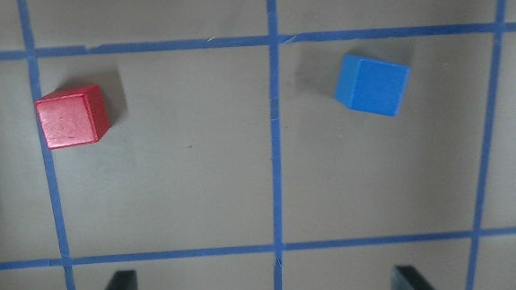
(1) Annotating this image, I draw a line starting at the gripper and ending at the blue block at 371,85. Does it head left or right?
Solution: right
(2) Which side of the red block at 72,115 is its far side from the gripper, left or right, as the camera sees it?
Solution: left
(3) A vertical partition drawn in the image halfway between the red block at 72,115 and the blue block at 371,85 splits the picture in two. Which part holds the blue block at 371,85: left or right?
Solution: right
